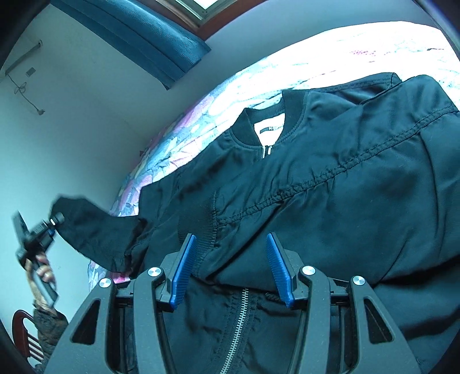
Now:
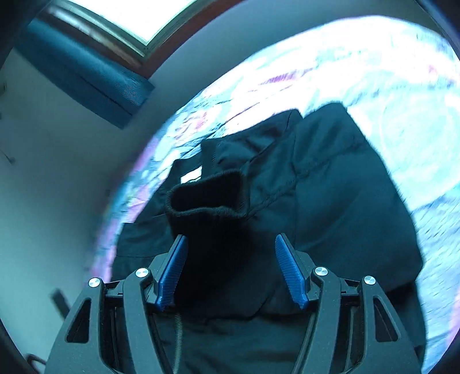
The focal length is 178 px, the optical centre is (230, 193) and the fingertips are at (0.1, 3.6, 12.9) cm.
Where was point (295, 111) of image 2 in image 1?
[394, 74]
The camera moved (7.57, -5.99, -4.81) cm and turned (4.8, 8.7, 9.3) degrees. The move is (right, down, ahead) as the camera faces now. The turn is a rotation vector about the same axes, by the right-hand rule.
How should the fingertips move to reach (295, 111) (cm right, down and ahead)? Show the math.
In image 1: (394, 74)
Lens distortion: too large to triangulate
Depth by eye ≈ 19.5 cm
Right of the camera ≈ 8.1 cm
Down from the camera ≈ -10.3 cm
From the fingertips = (right, down, depth) − fingertips = (8.1, -10.3, 19.5) − (0.1, 3.6, 12.9) = (8.0, -13.9, 6.6) cm
If I closed now, would that point be between the fingertips? no
